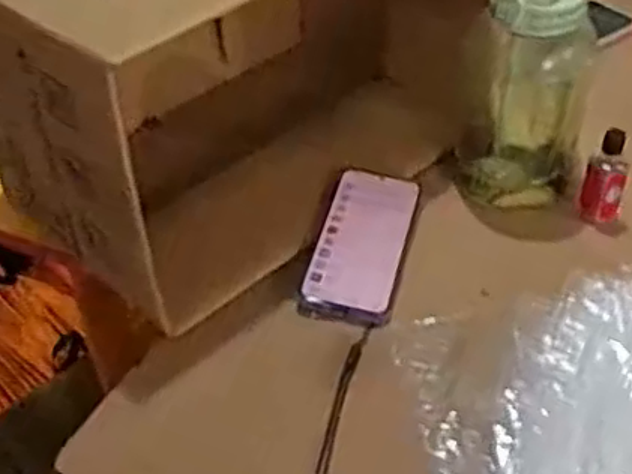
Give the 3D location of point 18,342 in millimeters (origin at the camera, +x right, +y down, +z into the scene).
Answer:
(-464, 165, 1380)

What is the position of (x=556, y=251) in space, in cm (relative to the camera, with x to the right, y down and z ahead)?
(21.3, 1.3, 79.9)

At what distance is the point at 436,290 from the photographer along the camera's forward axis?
0.758 meters

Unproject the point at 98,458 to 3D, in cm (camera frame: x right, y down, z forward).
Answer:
(-15.3, 15.6, 62.3)

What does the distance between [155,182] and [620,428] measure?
52.1 cm

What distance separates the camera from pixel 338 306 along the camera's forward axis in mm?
734

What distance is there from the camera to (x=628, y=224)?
2.668 ft

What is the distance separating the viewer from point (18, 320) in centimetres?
139.9

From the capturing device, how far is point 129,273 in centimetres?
70.0

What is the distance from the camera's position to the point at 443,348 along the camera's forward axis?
71.3cm

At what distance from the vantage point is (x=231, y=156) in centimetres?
94.8

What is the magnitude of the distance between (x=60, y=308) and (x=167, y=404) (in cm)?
85.2

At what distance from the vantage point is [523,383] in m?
0.647

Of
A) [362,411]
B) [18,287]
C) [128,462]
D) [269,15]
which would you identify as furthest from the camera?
[18,287]

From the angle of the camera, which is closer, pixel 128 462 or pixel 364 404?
pixel 128 462

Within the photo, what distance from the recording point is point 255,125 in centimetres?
96.6

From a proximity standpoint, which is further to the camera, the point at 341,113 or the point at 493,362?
the point at 341,113

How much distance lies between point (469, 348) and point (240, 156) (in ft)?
1.167

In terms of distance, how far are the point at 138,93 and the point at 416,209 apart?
0.343 meters

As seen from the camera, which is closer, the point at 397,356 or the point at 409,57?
the point at 397,356

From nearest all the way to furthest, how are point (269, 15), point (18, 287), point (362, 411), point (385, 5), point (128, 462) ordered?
1. point (128, 462)
2. point (362, 411)
3. point (385, 5)
4. point (269, 15)
5. point (18, 287)

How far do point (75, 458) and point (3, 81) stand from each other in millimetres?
312

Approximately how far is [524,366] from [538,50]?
292mm
